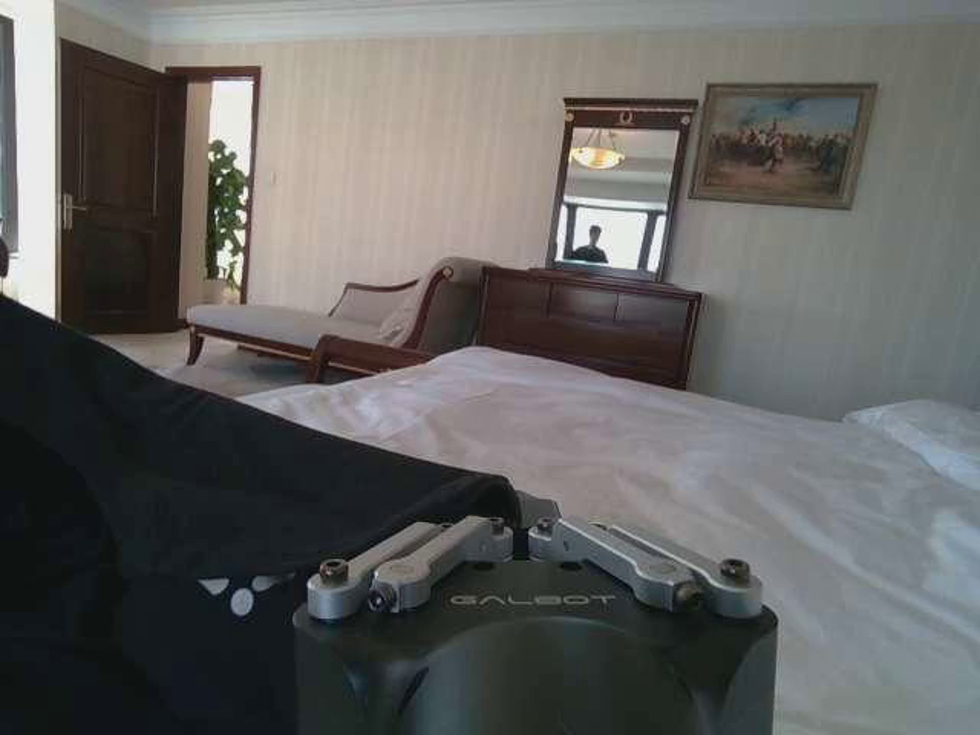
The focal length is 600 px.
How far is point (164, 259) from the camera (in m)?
4.779
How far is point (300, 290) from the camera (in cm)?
439.9
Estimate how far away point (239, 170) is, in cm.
462.5
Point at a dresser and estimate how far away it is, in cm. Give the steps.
Pixel: (620, 328)
Edges: (481, 298), (693, 340)
Size in the image = sqrt((693 - 481)**2 + (340 - 298)**2) = 216 px
Real size ~ 114.3 cm
Distance = focal length * real size / size in the image = 600 * 114.3 / 216 = 317.5 cm
